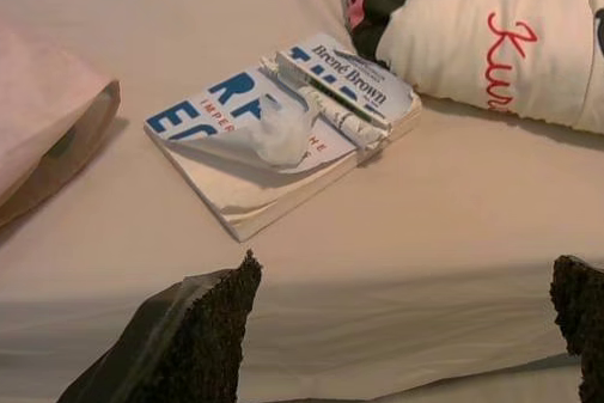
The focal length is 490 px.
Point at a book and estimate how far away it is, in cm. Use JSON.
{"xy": [257, 141], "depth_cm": 39.7}
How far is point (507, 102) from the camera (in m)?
0.43
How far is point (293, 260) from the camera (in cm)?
38.3
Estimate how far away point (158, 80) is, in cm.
44.8
